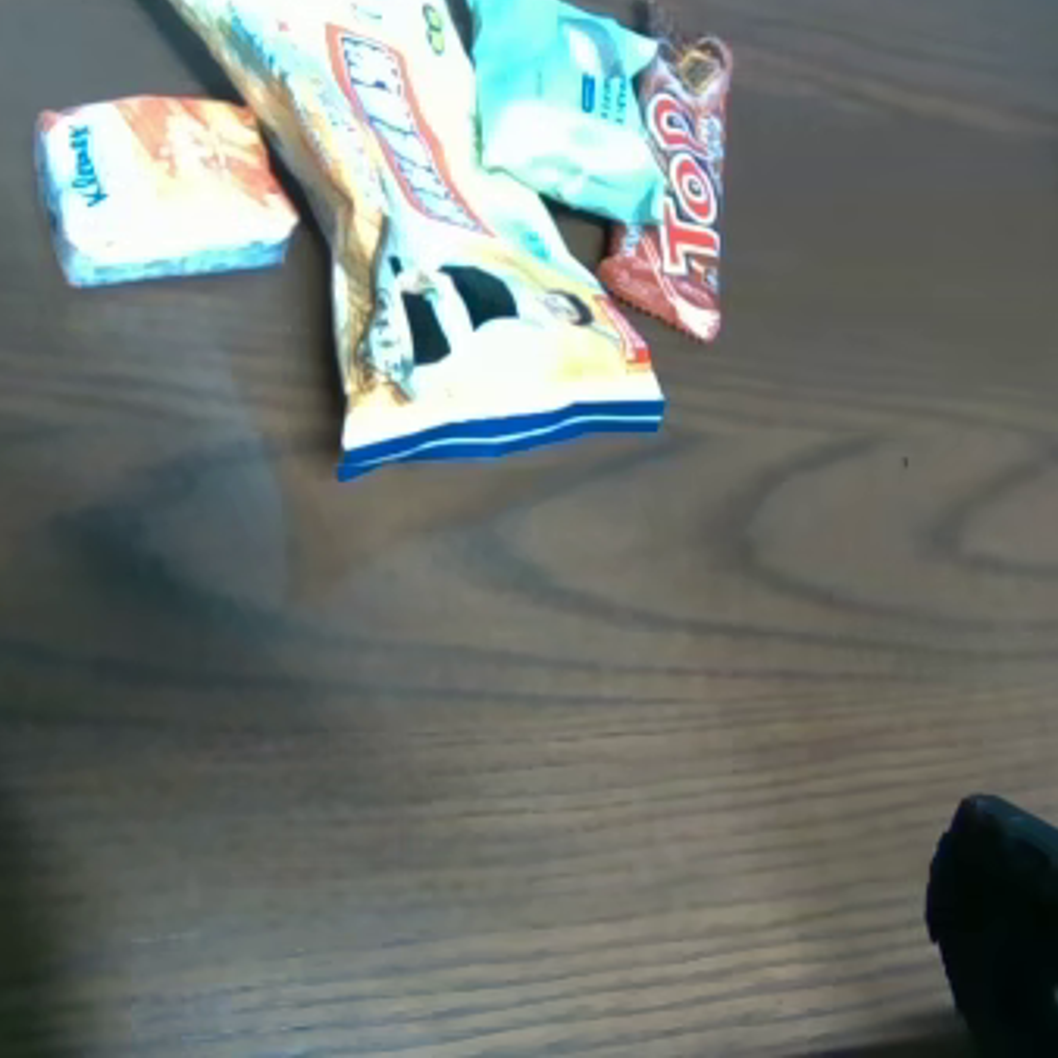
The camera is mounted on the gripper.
1. will need to grip the small orange packet located at x=161, y=189, how wide is it
Tell me briefly.
I'd put it at 68 mm.
2. The teal packet located at x=549, y=95 to the red bar located at x=687, y=189, how far? Tell me briefly.
Around 72 mm, point to point.
3. What is the direct line distance between the small orange packet located at x=161, y=189 and the yellow snack bag located at x=417, y=214? Tell me briefly.
75 mm
4. Can you tell how far the yellow snack bag located at x=417, y=214 is from the camera? Tell me briefly.
I'd estimate 304 mm.
5. camera to the small orange packet located at x=161, y=189 distance pls
Tell me briefly.
294 mm, roughly.
